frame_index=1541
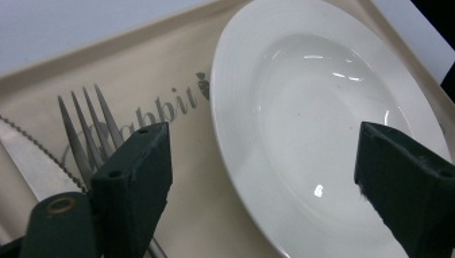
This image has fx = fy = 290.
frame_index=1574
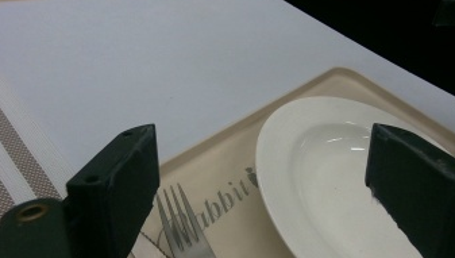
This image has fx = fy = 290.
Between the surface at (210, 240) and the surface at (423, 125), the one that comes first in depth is the surface at (210, 240).
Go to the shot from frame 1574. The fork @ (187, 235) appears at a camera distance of 19.9cm.
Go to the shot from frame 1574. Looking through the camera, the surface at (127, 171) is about 7.5cm away.
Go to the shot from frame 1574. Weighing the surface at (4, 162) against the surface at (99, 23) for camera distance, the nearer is the surface at (4, 162).
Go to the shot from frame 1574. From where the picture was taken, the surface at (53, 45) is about 31.2cm away.
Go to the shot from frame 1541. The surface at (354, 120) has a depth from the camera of 24.2cm.
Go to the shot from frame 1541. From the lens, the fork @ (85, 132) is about 15.1cm away.
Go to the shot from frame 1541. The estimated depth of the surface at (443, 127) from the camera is 31.5cm.
